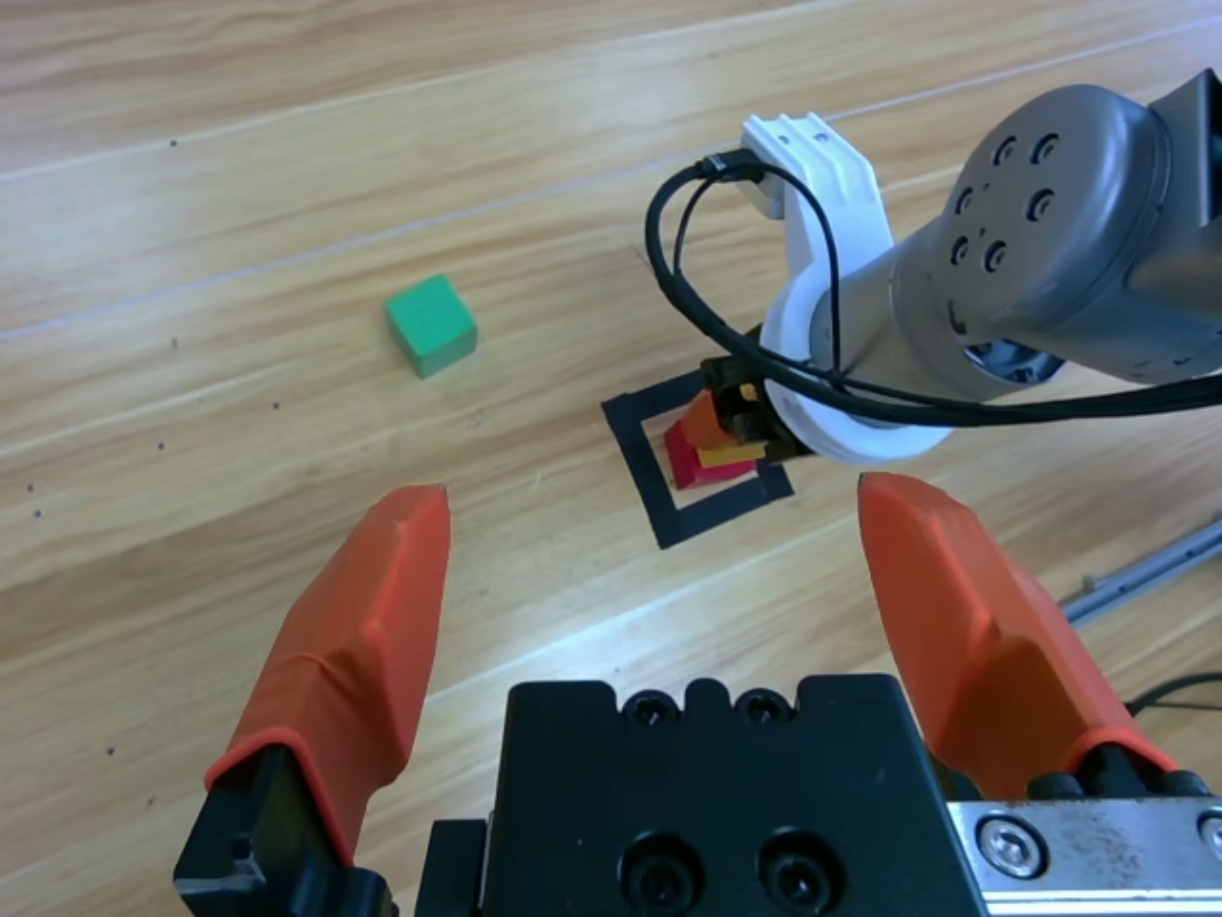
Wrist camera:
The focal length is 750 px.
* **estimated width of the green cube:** 4 centimetres
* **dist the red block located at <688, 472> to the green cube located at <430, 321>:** 18 centimetres
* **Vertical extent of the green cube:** 4 centimetres
